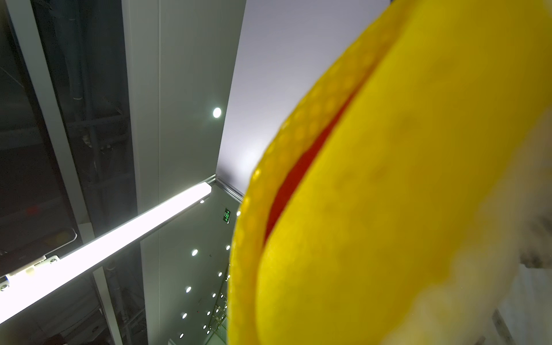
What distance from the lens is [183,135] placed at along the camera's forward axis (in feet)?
7.365

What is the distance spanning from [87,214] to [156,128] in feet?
3.001

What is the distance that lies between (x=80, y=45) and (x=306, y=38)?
67.84 inches

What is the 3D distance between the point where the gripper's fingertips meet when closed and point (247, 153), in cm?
75.5

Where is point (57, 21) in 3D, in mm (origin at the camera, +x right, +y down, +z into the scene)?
(-1352, -862, 1211)

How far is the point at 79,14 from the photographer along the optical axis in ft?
4.235

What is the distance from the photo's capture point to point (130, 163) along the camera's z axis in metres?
2.113

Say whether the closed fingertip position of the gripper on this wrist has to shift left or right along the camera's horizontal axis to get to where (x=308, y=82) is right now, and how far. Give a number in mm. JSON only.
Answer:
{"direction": "right", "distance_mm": 112}

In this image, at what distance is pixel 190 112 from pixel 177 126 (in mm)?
207

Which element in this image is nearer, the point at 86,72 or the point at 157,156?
the point at 86,72

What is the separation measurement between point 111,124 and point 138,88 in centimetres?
50.4

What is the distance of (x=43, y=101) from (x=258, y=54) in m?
1.349

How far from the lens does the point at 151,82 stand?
5.446 ft

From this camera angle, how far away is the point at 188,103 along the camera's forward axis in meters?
2.081

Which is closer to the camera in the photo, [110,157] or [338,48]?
[338,48]

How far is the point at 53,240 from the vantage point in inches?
17.10

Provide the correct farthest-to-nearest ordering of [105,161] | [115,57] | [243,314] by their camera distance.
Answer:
[105,161]
[115,57]
[243,314]

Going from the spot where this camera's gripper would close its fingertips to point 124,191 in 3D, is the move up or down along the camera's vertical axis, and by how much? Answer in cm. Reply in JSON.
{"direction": "down", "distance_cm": 19.5}

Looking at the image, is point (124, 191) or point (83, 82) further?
point (124, 191)

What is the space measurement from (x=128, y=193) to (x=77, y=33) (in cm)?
151.1

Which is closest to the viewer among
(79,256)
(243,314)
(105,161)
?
(243,314)

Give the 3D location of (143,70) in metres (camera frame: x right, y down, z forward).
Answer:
(-1.046, -0.739, 1.558)

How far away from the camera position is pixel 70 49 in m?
1.327

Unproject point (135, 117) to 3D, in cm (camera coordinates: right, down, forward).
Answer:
(-120.7, -42.0, 170.0)

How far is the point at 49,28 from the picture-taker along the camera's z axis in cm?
119.7

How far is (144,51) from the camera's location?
1497mm

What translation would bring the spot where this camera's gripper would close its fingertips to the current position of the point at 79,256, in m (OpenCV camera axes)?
(-0.517, 0.170, 0.421)
